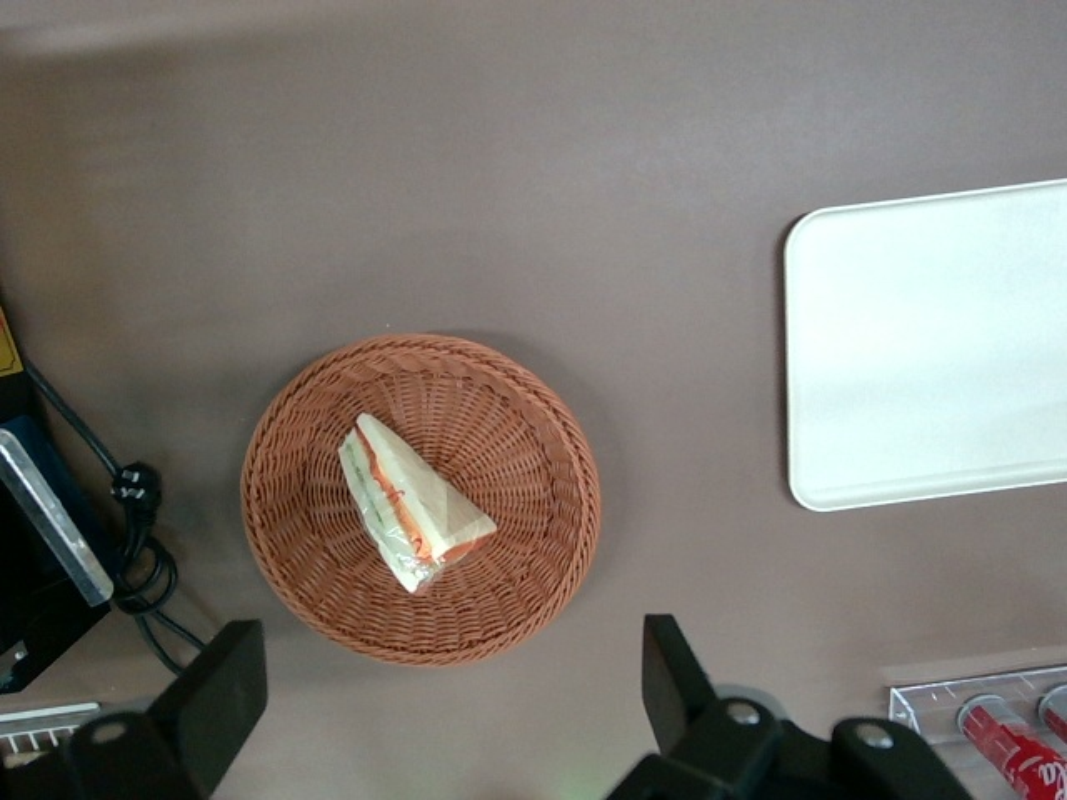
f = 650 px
<question>Provide the 3D position vector of the sandwich in the camera's frame, axes x right, y up, z forward, in inches.</question>
<answer>(-3.7, -2.8, 18.8)</answer>
